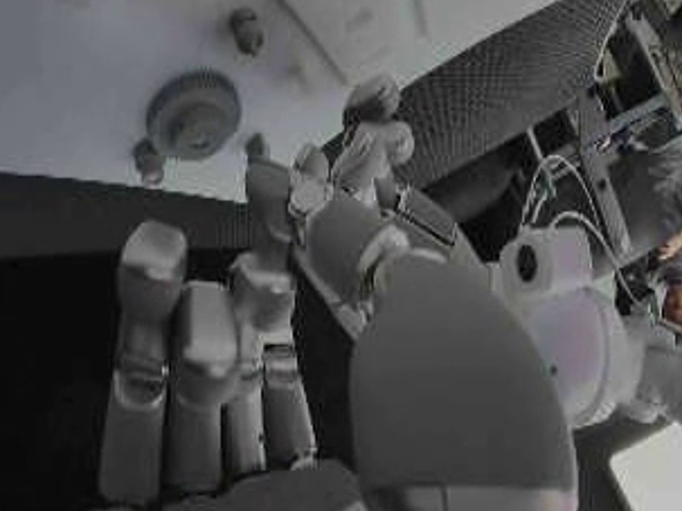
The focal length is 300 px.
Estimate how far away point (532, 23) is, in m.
0.198
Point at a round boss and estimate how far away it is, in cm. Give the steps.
Location: (196, 113)
Opposite edges: (192, 70), (192, 160)
Apparent size = 160 − 70 = 90 px
Physical size ≈ 4.7 cm
Distance = focal length × physical size ÷ apparent size = 300 × 4.7 ÷ 90 = 15.7 cm
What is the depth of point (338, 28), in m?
0.154
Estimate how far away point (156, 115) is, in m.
0.150
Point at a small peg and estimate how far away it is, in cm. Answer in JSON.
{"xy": [246, 30], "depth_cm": 12.6}
